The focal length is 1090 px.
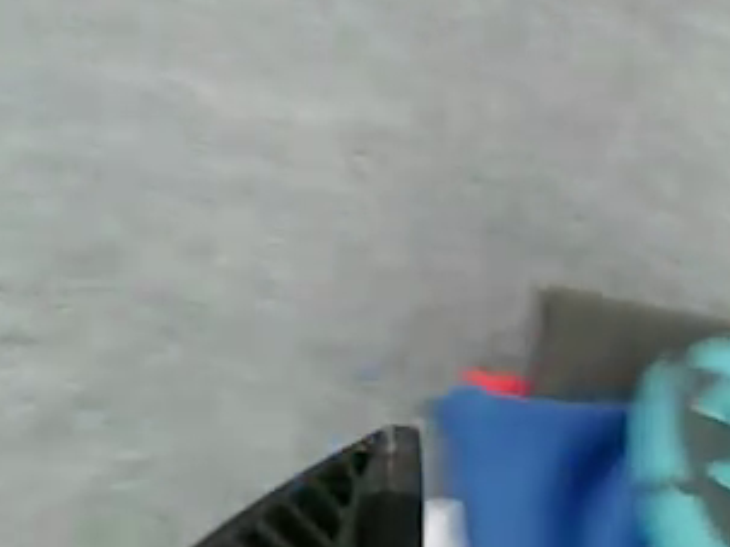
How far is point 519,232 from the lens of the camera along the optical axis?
11.21 inches

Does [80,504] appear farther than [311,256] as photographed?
No

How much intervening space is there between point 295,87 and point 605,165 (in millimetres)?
88

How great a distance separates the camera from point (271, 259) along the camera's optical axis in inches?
10.35

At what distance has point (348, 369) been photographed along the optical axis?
0.849 feet

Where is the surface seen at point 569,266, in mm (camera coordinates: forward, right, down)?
(286, 54, -2)

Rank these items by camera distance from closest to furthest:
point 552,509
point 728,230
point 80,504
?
point 552,509 < point 80,504 < point 728,230

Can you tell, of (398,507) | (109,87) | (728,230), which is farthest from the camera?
(728,230)

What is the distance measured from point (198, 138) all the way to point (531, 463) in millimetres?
116

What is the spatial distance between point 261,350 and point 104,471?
4.3cm

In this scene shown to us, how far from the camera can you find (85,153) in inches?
10.21

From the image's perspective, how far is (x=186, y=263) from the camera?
10.12 inches

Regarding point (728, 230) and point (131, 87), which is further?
point (728, 230)

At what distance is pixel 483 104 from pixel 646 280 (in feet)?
0.214

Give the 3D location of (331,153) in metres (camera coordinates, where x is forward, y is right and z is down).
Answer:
(0.277, -0.008, -0.030)

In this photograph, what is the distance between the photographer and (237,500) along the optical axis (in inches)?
9.54

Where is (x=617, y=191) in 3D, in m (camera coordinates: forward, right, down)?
(0.298, 0.070, -0.023)

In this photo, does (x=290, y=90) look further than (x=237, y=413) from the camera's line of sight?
Yes

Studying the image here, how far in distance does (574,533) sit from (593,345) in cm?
6.2

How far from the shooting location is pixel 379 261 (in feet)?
0.888

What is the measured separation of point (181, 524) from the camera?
0.238 m

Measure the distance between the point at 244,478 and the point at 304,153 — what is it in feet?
0.269

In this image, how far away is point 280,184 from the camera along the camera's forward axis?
270 mm
